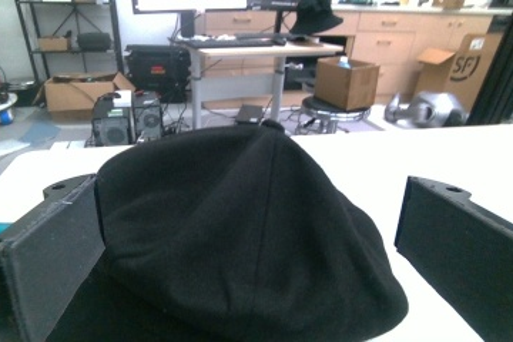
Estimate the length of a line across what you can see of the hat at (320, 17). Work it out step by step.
Actual span ≈ 21.5 cm
Endpoints: (297, 17), (339, 17)
Span in the image = 339 - 297 = 42 px
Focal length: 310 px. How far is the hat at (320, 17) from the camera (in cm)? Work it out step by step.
Distance from the camera = focal length × actual span / span in the image = 310 × 21.5 / 42 = 158.7 cm
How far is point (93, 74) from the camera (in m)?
2.695
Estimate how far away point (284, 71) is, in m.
2.036
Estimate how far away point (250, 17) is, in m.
2.450
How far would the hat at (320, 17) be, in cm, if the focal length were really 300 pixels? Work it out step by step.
Distance from the camera = focal length × actual span / span in the image = 300 × 21.5 / 42 = 153.6 cm
